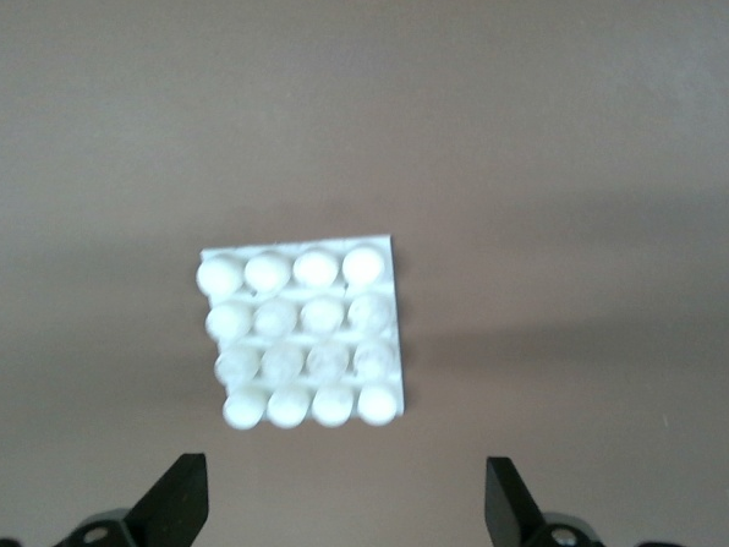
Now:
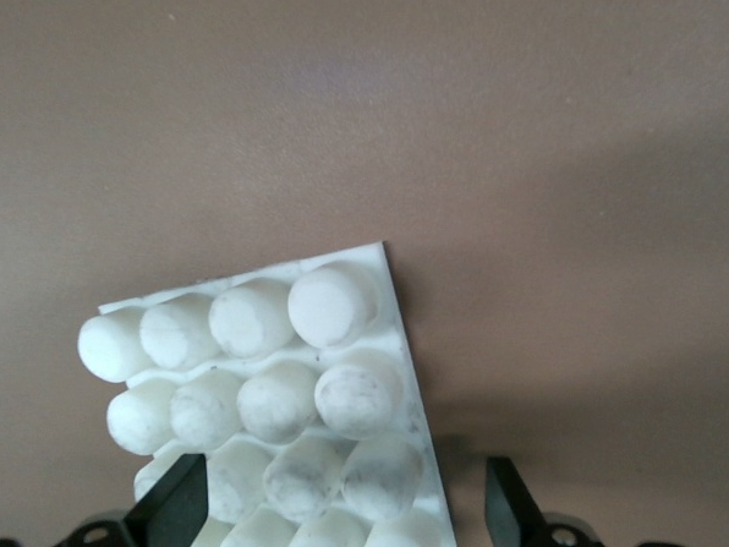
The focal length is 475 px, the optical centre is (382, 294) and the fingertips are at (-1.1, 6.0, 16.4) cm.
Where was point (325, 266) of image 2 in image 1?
[365, 245]
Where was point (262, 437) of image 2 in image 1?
[314, 334]
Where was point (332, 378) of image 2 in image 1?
[361, 303]
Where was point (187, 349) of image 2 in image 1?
[278, 282]
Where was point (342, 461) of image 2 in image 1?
[348, 353]
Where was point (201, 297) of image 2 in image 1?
[280, 254]
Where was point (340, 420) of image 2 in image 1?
[361, 325]
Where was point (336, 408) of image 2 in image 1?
[361, 318]
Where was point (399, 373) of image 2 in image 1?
[390, 305]
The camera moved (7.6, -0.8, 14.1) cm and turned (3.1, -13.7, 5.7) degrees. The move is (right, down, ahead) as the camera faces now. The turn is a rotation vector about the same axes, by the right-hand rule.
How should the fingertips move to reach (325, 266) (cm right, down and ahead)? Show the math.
Match in image 1: (365, 245)
Lens distortion: small
Corrected for the turn = (365, 245) rotated by (-3.1, 13.7, -5.7) degrees = (476, 266)
Parallax in x = 476 - 325 = 151 px
Pixels from centre = 476 - 382 = 94 px
Depth = (focal length · move right - pixels from centre · move ahead) / parallax = (475 · 7.6 - 94 · 14.1) / 151 = (3610 - 1325.4) / 151 = 2284.6 / 151 = 15.1 cm
Right of the camera = (x - centre x) · depth / focal length = (325 - 382) · 15.1 / 475 = -1.8 cm
Down from the camera = (y - centre y) · depth / focal length = (266 - 294) · 15.1 / 475 = -0.9 cm
From the fingertips = (right, down, depth) - fingertips = (-1.8, -0.9, 15.1) - (-1.1, 6.0, 16.4) = (-0.7, -6.9, -1.3) cm
Between the fingers? no
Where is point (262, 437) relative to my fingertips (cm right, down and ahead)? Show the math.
Match in image 1: (314, 334)
Lens distortion: small
Corrected for the turn = (314, 334) rotated by (-3.1, 13.7, -5.7) degrees = (434, 361)
Parallax in x = 434 - 262 = 172 px
Pixels from centre = 434 - 382 = 52 px
Depth = (focal length · move right - pixels from centre · move ahead) / parallax = (475 · 7.6 - 52 · 14.1) / 172 = (3610 - 733.2) / 172 = 2876.8 / 172 = 16.7 cm
Right of the camera = (x - centre x) · depth / focal length = (262 - 382) · 16.7 / 475 = -4.2 cm
Down from the camera = (y - centre y) · depth / focal length = (437 - 294) · 16.7 / 475 = 5.0 cm
From the fingertips = (right, down, depth) - fingertips = (-4.2, 5.0, 16.7) - (-1.1, 6.0, 16.4) = (-3.1, -1.0, 0.3) cm
Between the fingers? maybe
